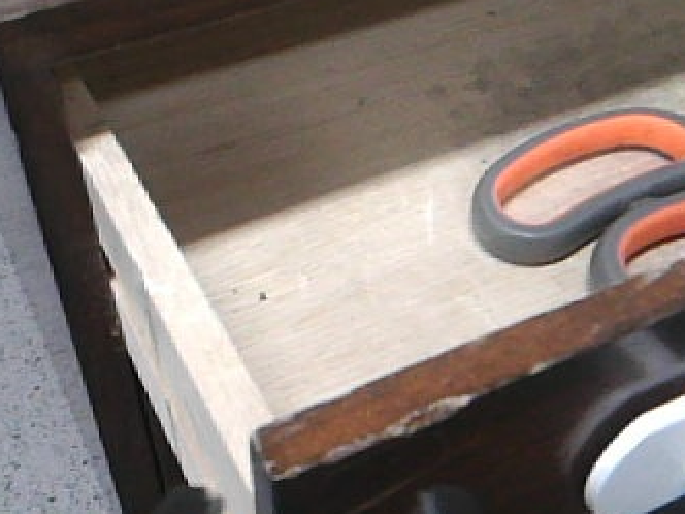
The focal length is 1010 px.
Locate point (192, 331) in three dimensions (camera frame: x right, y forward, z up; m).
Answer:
(-0.026, 0.178, -0.013)

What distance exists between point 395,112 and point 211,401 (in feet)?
0.572

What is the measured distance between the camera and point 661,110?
30.2cm

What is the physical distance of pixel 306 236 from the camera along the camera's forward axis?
28.2 cm

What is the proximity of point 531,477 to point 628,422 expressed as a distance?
0.061 feet

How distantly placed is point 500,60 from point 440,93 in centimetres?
2.8

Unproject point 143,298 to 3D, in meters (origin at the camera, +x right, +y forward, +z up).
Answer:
(-0.039, 0.197, -0.008)

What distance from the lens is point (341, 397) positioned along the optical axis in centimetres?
14.3

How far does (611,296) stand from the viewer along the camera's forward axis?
0.511 ft

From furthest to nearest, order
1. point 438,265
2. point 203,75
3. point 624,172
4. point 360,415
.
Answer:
point 203,75, point 624,172, point 438,265, point 360,415

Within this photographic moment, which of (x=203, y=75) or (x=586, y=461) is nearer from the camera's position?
(x=586, y=461)

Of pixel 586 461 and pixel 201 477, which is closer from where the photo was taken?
pixel 586 461

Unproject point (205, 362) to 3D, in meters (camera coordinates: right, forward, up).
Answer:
(-0.023, 0.172, -0.018)

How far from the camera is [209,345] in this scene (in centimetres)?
17.5

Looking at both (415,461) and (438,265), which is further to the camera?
(438,265)

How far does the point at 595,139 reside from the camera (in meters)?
0.300

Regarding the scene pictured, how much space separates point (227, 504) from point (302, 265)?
109 mm

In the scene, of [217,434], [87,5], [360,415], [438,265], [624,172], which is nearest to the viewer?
[360,415]

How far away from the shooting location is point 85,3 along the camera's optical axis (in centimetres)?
19.7

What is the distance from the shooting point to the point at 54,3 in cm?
19.5

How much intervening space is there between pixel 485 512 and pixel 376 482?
28 mm

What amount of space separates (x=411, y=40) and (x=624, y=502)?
21.0cm

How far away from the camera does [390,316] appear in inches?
10.34
